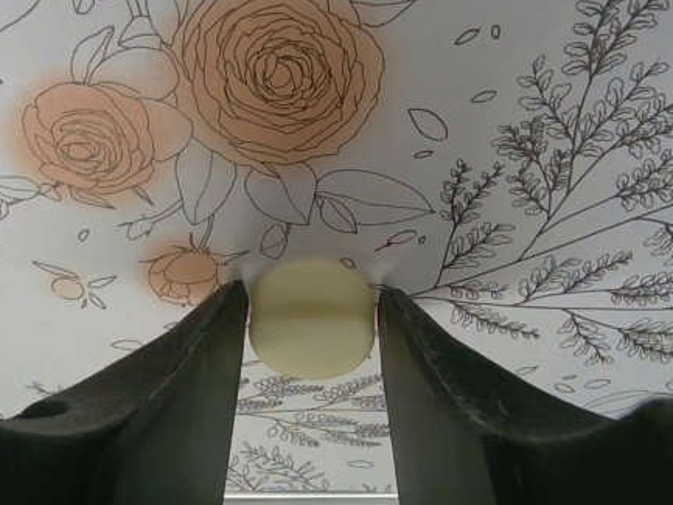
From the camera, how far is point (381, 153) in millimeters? Looks like 124 mm.
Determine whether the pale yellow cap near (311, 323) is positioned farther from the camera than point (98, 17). Yep
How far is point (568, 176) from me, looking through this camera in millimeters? Estimated at 128 mm.
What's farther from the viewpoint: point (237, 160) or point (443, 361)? point (237, 160)
